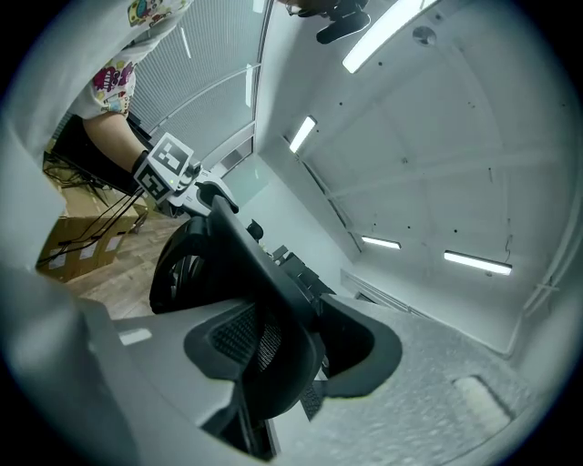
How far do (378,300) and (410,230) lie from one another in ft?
6.462

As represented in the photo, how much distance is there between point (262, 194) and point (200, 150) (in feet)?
6.316

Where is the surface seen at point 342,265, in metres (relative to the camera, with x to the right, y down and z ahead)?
(1.745, 1.203, 4.422)

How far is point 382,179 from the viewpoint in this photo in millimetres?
2173

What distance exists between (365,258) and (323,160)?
337.5 centimetres

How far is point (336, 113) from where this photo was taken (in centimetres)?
189.7

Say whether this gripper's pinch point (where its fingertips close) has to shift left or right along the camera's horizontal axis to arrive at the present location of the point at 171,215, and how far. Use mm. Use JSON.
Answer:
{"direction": "left", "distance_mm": 187}

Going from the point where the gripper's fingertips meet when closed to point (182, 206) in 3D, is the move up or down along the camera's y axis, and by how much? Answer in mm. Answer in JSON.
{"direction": "up", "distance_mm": 89}

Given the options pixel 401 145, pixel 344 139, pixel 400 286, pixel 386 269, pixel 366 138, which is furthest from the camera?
pixel 386 269

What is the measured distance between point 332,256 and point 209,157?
13.423ft

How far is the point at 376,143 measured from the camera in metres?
1.795

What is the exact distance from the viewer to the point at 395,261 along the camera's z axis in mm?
3228

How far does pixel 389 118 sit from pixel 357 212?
2.563 meters

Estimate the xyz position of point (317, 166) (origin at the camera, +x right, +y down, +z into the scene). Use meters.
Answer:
(0.711, -1.736, 3.525)

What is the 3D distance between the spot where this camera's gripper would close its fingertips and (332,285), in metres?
4.775

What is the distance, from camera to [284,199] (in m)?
3.629

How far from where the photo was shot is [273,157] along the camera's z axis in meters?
3.437

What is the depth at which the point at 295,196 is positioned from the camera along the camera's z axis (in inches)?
146.23

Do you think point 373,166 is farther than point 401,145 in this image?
Yes

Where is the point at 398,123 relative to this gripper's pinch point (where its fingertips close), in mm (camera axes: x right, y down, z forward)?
(1440, -1479, 1179)

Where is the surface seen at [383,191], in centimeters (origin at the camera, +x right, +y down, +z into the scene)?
(184.1, -76.1, 239.4)

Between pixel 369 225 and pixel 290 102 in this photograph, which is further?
pixel 369 225

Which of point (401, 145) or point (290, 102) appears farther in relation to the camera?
point (290, 102)

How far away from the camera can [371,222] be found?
3424 mm

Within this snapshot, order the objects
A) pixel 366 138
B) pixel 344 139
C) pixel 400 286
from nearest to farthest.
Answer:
1. pixel 366 138
2. pixel 344 139
3. pixel 400 286

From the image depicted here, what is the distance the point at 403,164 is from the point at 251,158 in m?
3.285

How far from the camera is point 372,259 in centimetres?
402.1
